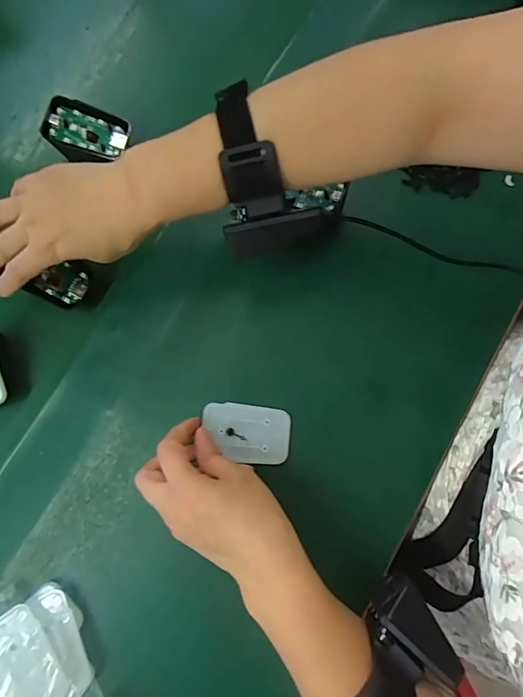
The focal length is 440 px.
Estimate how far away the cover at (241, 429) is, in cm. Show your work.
Edge pixels: (202, 426), (290, 438)
Real size ~ 7.1 cm
Size in the image = sqrt((290 - 202)**2 + (438 - 426)**2) = 89 px
Distance = focal length * real size / size in the image = 440 * 7.1 / 89 = 35.1 cm
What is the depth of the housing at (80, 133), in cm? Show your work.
Edge pixels: (45, 113), (127, 147)
Real size ~ 7.9 cm
Size in the image = sqrt((127 - 45)**2 + (147 - 113)**2) = 89 px
Distance = focal length * real size / size in the image = 440 * 7.9 / 89 = 39.1 cm
